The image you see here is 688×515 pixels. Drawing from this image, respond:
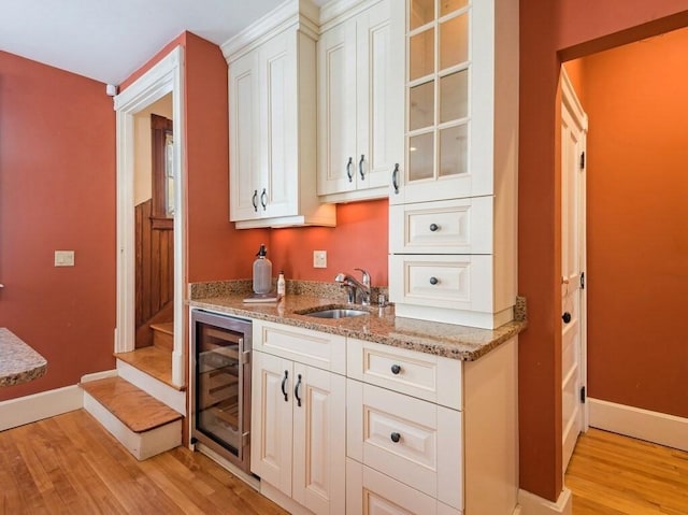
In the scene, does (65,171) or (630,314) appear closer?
(630,314)

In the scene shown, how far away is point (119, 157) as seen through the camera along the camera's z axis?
3051 millimetres

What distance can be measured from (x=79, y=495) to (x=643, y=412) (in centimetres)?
326

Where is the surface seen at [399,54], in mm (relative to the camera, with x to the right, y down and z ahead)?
(240, -880, 1579)

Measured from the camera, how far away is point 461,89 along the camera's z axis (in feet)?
4.69

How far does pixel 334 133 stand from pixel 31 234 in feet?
7.80

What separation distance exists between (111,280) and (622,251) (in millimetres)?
3810

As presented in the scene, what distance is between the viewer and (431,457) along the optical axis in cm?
119

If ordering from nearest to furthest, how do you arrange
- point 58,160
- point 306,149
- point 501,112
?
point 501,112, point 306,149, point 58,160

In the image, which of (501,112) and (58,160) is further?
(58,160)

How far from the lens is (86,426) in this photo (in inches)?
101

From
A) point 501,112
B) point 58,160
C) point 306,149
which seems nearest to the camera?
point 501,112

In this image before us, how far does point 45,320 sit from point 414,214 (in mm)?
2868

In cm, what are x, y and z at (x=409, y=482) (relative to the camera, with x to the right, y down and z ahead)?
(22, 76, 123)

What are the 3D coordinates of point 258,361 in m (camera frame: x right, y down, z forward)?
(-0.43, 0.52, 1.82)

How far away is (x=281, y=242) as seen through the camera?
2.71 m

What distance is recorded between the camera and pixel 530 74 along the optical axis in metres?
1.57

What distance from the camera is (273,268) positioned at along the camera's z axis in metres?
2.76

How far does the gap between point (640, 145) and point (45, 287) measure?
423 cm

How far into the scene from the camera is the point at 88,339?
9.61 feet

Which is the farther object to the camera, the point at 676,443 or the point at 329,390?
the point at 676,443

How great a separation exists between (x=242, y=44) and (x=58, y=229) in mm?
1965

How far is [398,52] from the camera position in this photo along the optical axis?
1.58 metres
